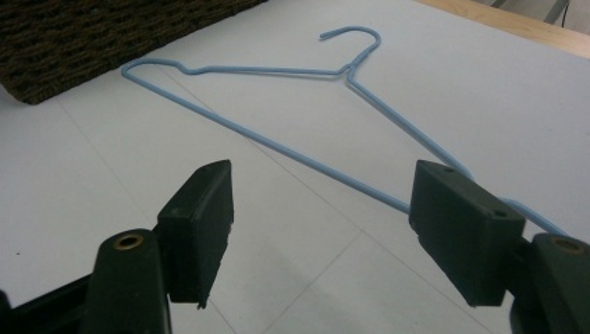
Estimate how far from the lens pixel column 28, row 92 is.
It's roughly 26.4 centimeters from the lens.

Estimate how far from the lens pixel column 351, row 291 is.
It's roughly 16.7 centimeters from the lens.

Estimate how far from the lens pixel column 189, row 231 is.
It's roughly 6.6 centimeters from the lens.

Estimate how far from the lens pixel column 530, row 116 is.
It's roughly 24.6 centimeters from the lens.

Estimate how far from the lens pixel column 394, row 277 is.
It's roughly 17.0 centimeters from the lens.

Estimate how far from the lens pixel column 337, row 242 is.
It's roughly 18.5 centimeters from the lens.

